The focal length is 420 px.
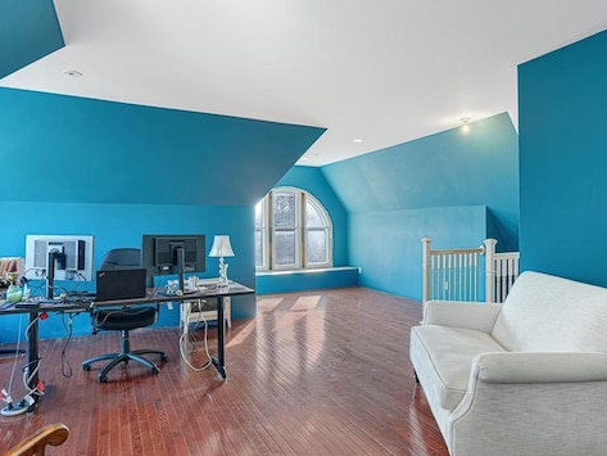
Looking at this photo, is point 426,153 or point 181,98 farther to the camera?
point 426,153

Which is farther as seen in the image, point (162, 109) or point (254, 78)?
point (162, 109)

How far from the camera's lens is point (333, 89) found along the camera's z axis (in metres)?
4.03

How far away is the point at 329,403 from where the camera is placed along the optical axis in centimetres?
311

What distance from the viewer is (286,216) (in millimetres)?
8965

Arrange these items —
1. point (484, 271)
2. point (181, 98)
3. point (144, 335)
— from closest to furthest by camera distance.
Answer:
point (181, 98) → point (144, 335) → point (484, 271)

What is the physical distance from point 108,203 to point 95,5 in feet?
10.2

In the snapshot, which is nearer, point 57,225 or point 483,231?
point 57,225

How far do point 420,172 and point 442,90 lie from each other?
9.23ft

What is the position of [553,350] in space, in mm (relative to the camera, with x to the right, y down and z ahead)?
(1454, 707, 2377)

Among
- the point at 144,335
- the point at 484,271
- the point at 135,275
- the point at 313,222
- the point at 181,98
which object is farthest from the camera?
the point at 313,222

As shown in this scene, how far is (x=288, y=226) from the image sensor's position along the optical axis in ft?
29.4

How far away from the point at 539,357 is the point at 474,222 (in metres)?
4.84

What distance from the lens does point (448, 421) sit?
211 cm

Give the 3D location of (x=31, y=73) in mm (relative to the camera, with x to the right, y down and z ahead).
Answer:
(-2331, -1323, 3627)

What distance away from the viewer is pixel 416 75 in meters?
3.66

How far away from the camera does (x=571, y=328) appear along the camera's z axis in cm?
233

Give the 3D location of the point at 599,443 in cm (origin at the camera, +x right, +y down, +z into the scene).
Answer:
(146, 106, 201)

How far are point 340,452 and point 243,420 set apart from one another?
76 cm

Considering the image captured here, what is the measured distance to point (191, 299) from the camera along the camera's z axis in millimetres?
3630

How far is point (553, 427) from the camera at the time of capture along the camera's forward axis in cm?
201

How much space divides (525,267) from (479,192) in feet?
9.84

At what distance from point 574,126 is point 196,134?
3.79 meters
